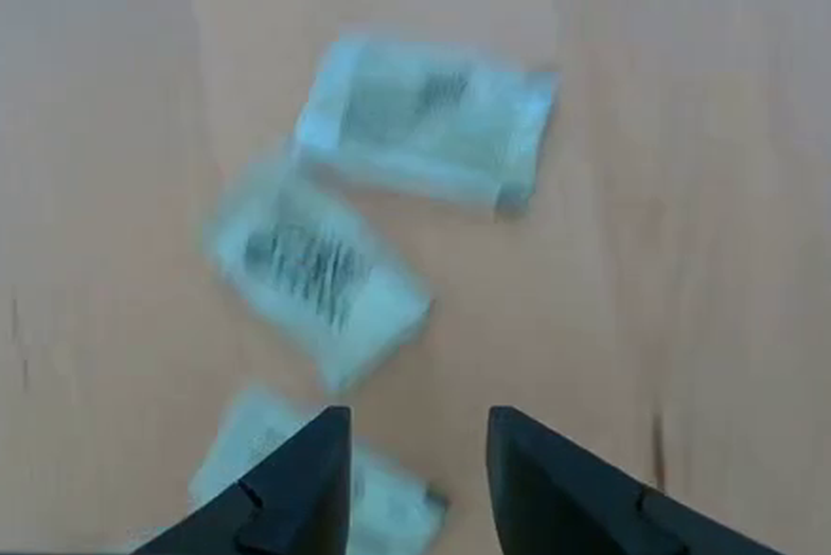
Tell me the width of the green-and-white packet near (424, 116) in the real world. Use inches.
1.5
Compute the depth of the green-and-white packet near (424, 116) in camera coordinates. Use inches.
6.2
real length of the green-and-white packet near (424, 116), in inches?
2.4
